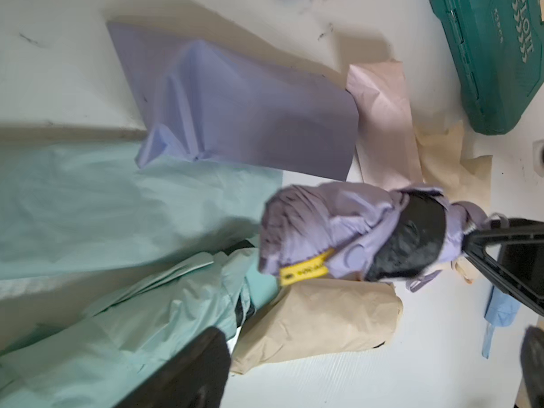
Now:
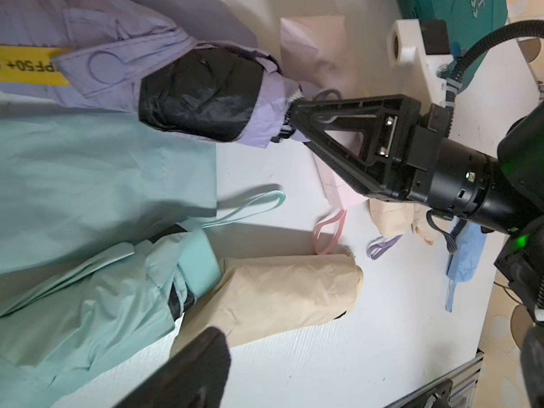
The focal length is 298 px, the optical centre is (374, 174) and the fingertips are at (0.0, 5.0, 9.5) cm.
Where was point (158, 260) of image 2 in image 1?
[232, 271]
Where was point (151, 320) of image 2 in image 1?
[221, 324]
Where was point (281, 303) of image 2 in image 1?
[328, 324]
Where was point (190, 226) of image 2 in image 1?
[256, 242]
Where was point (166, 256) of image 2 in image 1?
[238, 268]
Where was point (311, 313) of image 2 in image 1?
[353, 339]
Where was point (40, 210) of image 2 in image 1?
[148, 218]
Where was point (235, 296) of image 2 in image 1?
[289, 312]
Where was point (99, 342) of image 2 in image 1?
[180, 339]
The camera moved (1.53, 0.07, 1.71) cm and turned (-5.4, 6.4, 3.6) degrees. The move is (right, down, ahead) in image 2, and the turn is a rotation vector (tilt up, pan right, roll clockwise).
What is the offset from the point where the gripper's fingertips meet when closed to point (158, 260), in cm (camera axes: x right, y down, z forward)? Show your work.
Same point in image 1: (232, 271)
Lens distortion: small
Without the rotation = (232, 271) rotated by (5.4, -6.4, -3.6) degrees = (199, 256)
Parallax in x = 199 − 158 = 41 px
Pixels from centre = 199 − 374 = -175 px
Depth = (focal length × move right − pixels from centre × move ahead) / parallax = (298 × 1.53 − (-175) × 1.71) / 41 = (455.94 − (-299.25)) / 41 = 755.19 / 41 = 18.4 cm
Right of the camera ≈ -13.4 cm
Down from the camera ≈ 5.0 cm
From the fingertips = (right, down, depth) − fingertips = (-13.4, 5.0, 18.4) − (0.0, 5.0, 9.5) = (-13.4, 0.0, 8.9) cm
Between the fingers? no
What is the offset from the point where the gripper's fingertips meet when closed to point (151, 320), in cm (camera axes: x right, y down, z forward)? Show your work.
Same point in image 1: (221, 324)
Lens distortion: small
Without the rotation = (221, 324) rotated by (5.4, -6.4, -3.6) degrees = (194, 309)
Parallax in x = 194 − 151 = 43 px
Pixels from centre = 194 − 374 = -180 px
Depth = (focal length × move right − pixels from centre × move ahead) / parallax = (298 × 1.53 − (-180) × 1.71) / 43 = (455.94 − (-307.8)) / 43 = 763.74 / 43 = 17.8 cm
Right of the camera ≈ -13.4 cm
Down from the camera ≈ 8.2 cm
From the fingertips = (right, down, depth) − fingertips = (-13.4, 8.2, 17.8) − (0.0, 5.0, 9.5) = (-13.4, 3.2, 8.3) cm
Between the fingers? no
